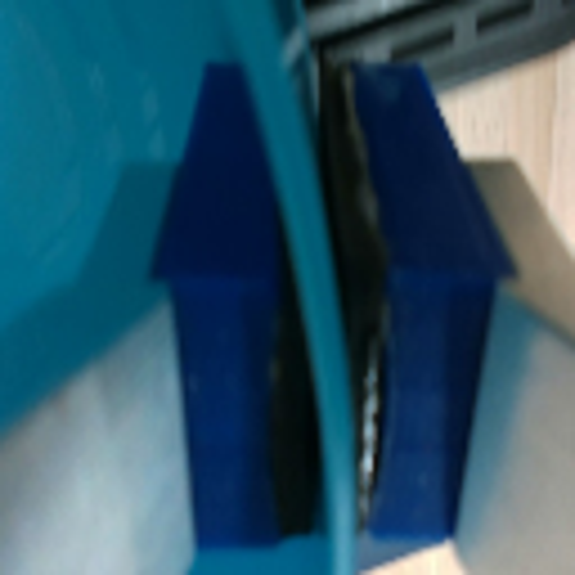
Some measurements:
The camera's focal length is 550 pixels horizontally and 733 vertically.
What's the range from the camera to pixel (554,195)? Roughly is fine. About 0.38 m.
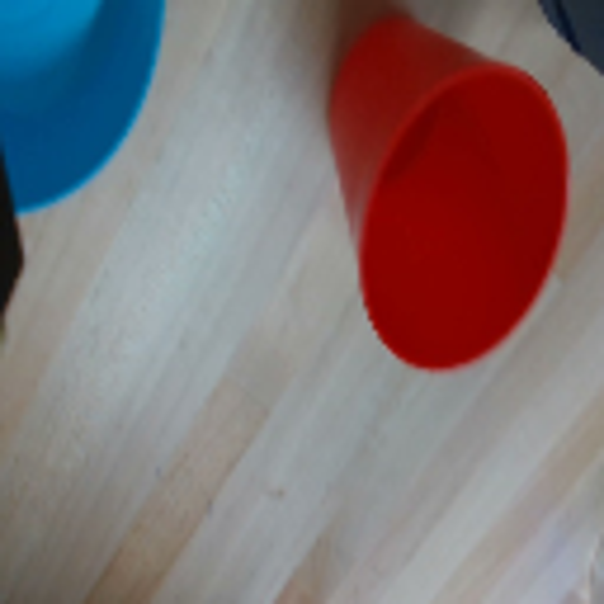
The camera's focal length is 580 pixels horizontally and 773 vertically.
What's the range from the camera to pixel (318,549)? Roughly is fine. About 0.35 m.
